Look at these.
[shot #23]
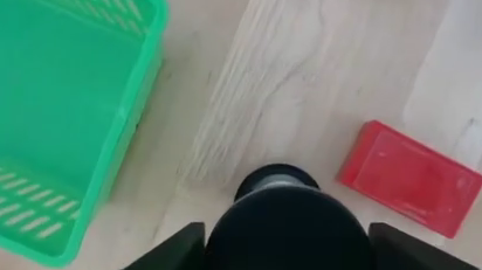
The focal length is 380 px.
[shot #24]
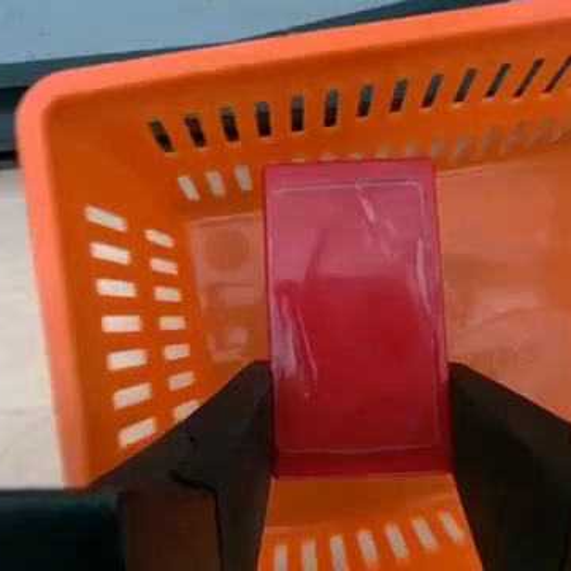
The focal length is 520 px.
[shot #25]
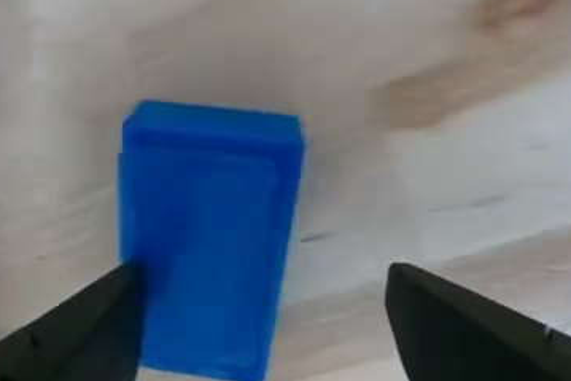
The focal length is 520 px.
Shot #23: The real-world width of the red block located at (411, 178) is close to 0.033 meters.
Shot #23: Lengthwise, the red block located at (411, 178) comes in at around 0.062 meters.
